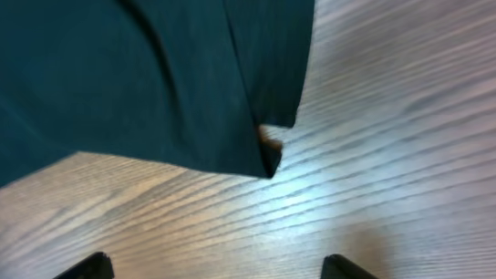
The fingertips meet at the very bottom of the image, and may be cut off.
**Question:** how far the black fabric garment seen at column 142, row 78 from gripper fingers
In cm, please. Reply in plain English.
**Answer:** The Euclidean distance from the gripper fingertips to the black fabric garment is 14.4 cm.

